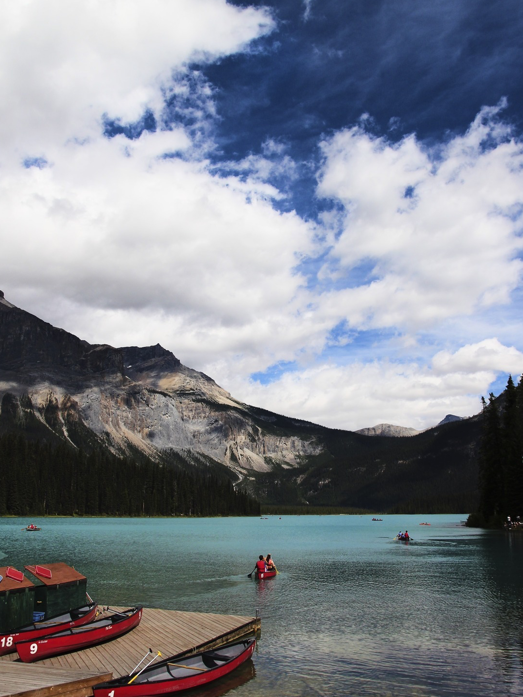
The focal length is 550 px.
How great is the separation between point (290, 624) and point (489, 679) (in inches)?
530

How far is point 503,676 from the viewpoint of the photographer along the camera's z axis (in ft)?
79.5

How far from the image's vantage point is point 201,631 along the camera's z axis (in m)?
28.6

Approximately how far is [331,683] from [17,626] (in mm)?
14451

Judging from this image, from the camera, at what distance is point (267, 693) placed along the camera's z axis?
2216 centimetres

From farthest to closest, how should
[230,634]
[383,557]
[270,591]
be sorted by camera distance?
[383,557] → [270,591] → [230,634]

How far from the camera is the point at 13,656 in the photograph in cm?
2294

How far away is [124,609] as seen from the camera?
31193 mm

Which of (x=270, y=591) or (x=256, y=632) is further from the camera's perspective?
(x=270, y=591)

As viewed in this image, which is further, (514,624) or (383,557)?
(383,557)

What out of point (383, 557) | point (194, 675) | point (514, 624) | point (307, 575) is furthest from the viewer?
point (383, 557)

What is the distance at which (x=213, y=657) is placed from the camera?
78.4 feet

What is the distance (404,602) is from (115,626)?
2397cm

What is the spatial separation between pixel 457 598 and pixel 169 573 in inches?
1104

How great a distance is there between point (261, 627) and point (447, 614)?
42.6ft

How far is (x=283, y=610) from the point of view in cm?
3871

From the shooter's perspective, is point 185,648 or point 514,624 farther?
point 514,624

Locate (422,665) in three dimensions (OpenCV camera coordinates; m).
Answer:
(7.37, 14.60, 25.88)

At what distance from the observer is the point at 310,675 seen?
24406mm

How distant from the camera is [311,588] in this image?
159 ft

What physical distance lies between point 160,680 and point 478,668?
14460 mm

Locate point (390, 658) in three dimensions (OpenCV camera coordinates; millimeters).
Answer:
(6206, 14962, 27176)

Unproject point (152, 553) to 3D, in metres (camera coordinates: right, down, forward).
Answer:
(-14.87, 28.05, 76.42)
